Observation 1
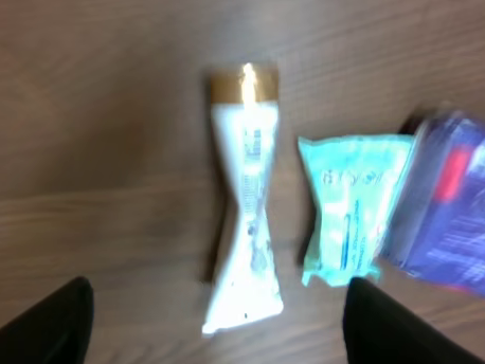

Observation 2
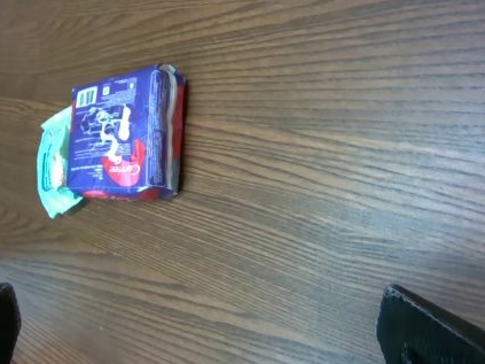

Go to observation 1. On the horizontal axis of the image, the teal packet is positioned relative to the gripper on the right.
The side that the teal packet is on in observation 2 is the left.
